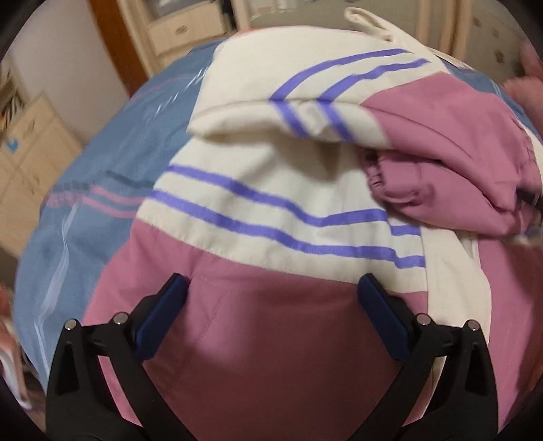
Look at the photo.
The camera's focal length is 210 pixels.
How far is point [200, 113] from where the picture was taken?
It's about 12.2 cm away.
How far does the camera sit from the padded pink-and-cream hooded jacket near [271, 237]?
Estimated at 11.3 cm.
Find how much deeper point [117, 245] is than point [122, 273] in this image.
Around 2.8 cm, I think.
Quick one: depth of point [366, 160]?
That's 11.6 cm.
